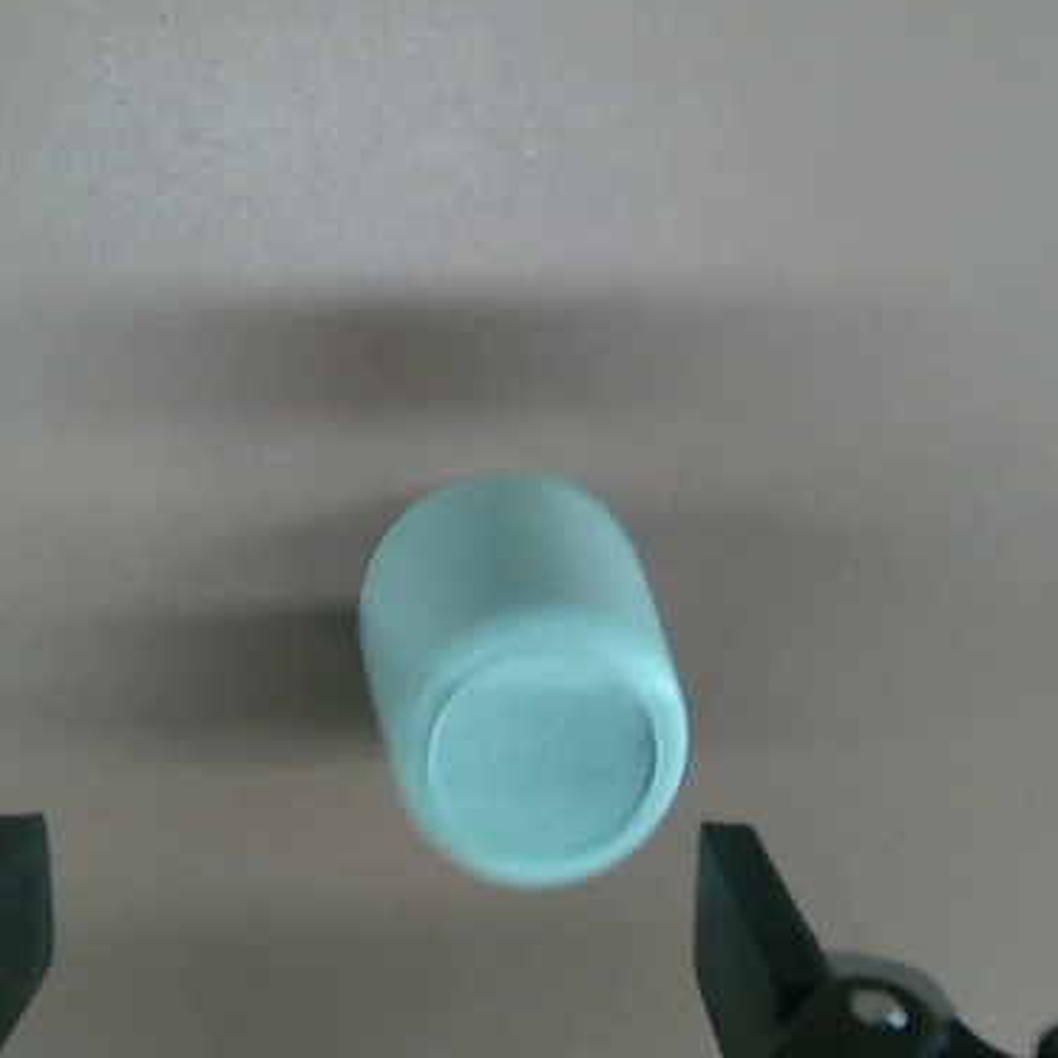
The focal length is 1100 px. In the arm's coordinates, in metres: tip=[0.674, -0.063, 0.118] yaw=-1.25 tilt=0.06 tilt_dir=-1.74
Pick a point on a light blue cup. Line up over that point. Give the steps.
Light blue cup: pixel (523, 685)
Where the gripper would land: (386, 727)
Offset right in the picture: about 0.025 m
Offset up in the picture: about 0.011 m
Picture right, in the arm's axes = (cos(yaw), sin(yaw)) = (cos(-1.25), sin(-1.25)) = (0.315, -0.949)
Picture up, in the arm's axes = (-sin(yaw), cos(yaw)) = (0.949, 0.315)
Move = offset right * picture right + offset up * picture up = 0.025 * (0.315, -0.949) + 0.011 * (0.949, 0.315) = (0.018, -0.020) m
Target = tip + move = (0.674, -0.063) + (0.018, -0.020) = (0.692, -0.083) m
Distance to move = sqrt(0.018^2 + (-0.020)^2) = 0.027 m
Lined up before moving (within 0.02 m)? 0.027 >= 0.02, so no
